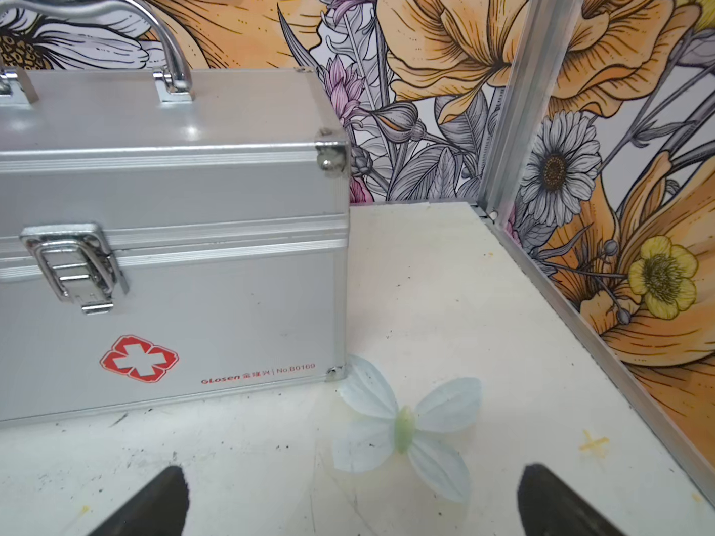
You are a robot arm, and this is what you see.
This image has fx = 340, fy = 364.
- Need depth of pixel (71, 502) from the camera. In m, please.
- Roughly 0.179 m.
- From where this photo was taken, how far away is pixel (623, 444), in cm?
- Roughly 22.0 cm.
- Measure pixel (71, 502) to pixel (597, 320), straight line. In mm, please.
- Roughly 456 mm.
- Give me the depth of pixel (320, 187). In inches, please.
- Roughly 6.3 in.
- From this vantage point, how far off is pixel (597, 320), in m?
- Roughly 0.359 m.
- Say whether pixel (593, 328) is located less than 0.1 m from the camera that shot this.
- No.
